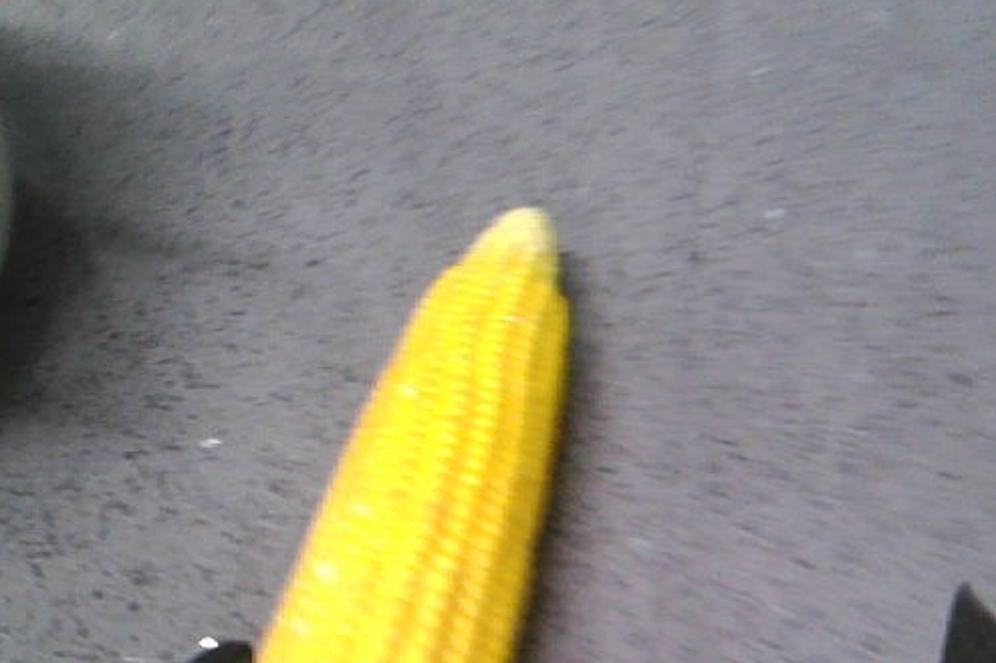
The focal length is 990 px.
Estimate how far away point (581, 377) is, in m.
0.291
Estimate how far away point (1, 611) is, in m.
0.250
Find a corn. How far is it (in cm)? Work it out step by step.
Pixel: (392, 637)
Endpoints: (310, 532), (529, 578)
Size in the image = √((529 - 310)² + (578 - 532)²) = 224 px
True size ≈ 4.9 cm
Distance from the camera = focal length · true size / size in the image = 990 · 4.9 / 224 = 21.7 cm
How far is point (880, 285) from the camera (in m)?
0.311
